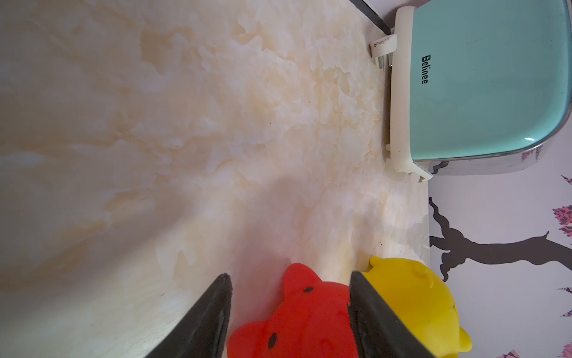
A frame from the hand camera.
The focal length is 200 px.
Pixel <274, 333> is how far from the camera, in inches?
4.7 in
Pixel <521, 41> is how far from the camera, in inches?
9.7 in
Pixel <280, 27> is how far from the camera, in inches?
6.8 in
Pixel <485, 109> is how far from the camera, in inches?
10.3 in
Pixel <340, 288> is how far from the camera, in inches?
5.5 in
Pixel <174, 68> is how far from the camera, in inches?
4.5 in
